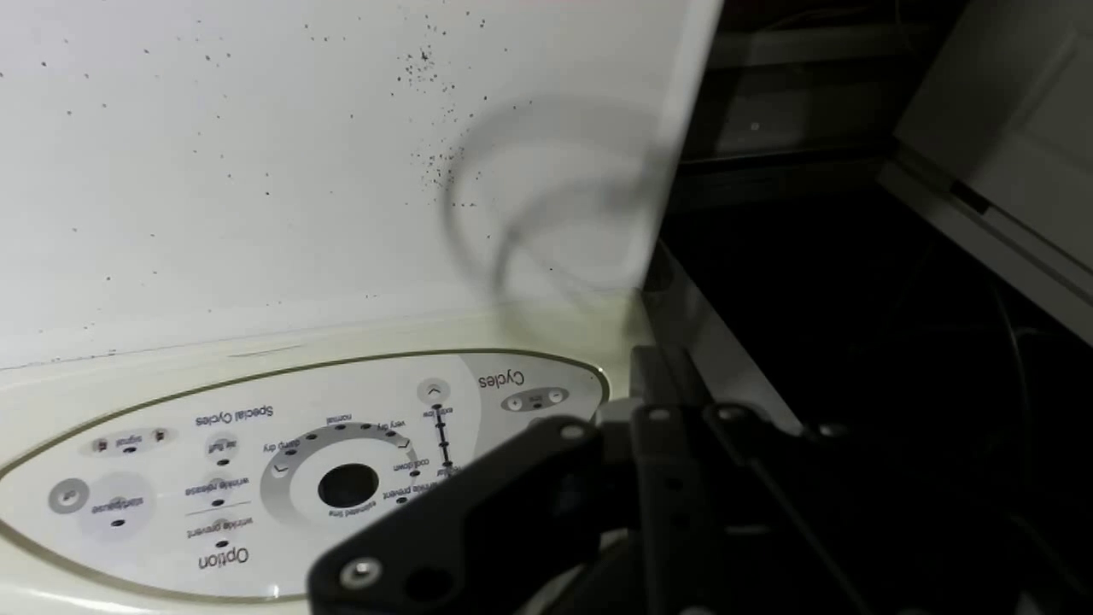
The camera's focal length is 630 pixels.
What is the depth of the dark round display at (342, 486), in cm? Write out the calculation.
True size ≈ 3.5 cm
Opposite edges: (318, 493), (377, 478)
Apparent size = √((377 - 318)² + (493 - 478)²) = 61 px
Depth = focal length · true size / apparent size = 630 · 3.5 / 61 = 36.1 cm
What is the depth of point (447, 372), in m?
0.419
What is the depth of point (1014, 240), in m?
1.219
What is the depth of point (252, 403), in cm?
37.8
